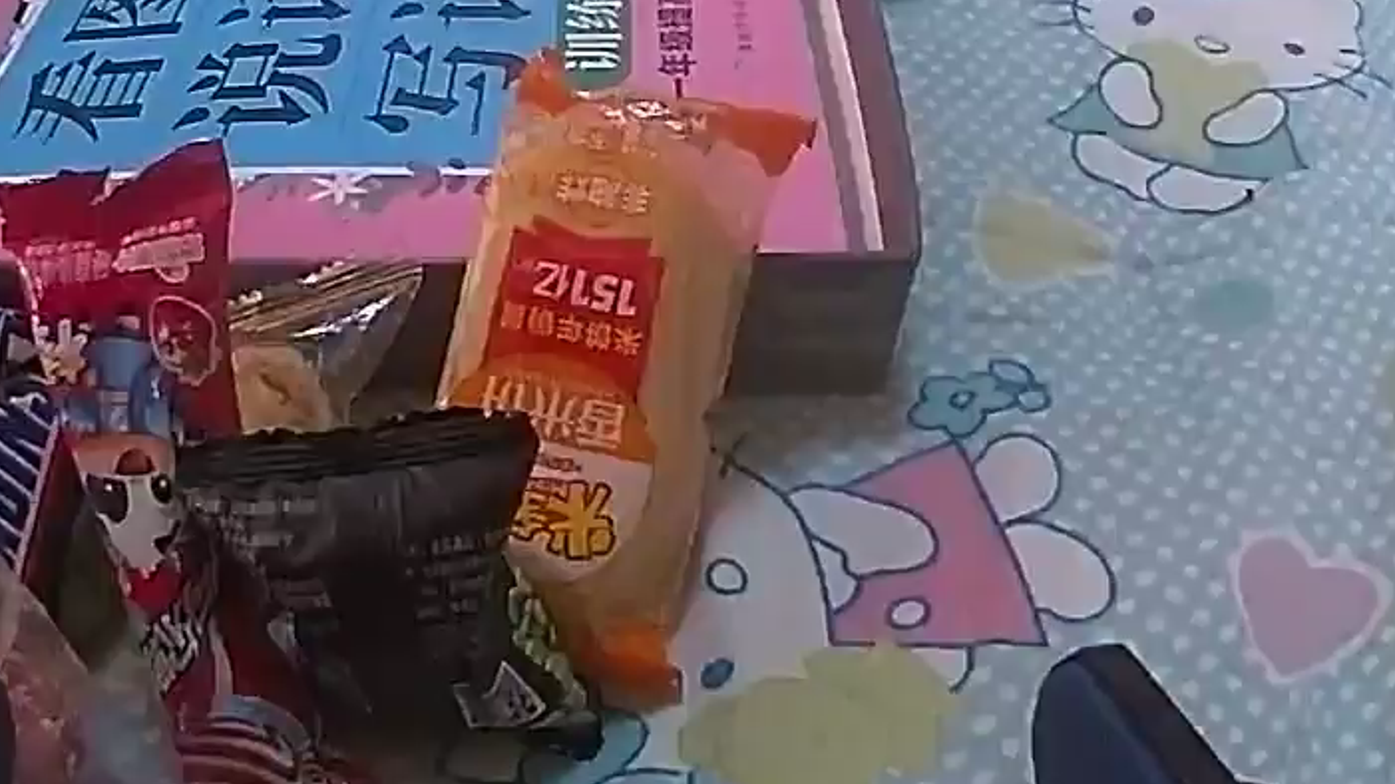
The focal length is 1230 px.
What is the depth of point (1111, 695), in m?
0.09
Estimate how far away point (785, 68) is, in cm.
30.0
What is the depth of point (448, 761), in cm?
19.3
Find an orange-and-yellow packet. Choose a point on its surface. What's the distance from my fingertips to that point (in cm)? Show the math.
Where the fingertips would meet: pixel (539, 641), depth ~ 12.9 cm
Orange-and-yellow packet: pixel (613, 357), depth ~ 19.3 cm
Forward = object depth - fingertip depth = 19.3 - 12.9 = 6.4 cm
Right of the fingertips ~ 1.2 cm
Down from the fingertips ~ -2.8 cm
Total distance = sqrt(forward**2 + right**2 + down**2) = sqrt(6.4**2 + 1.2**2 + (-2.8)**2) = 7.1 cm
